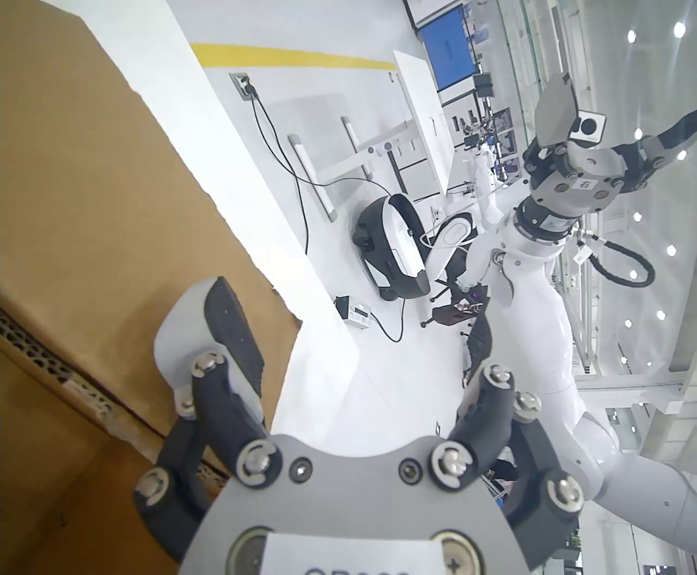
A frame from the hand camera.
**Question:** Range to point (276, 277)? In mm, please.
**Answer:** Depth: 351 millimeters.

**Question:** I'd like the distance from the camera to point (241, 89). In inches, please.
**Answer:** Estimated at 43.0 inches.

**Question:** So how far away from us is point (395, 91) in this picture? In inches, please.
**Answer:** Point (395, 91) sits about 122.2 inches away.

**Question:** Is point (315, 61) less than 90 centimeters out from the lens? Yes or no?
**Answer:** No

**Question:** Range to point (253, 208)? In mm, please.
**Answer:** Estimated at 332 millimeters.

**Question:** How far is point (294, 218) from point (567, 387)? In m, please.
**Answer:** approx 1.186 meters

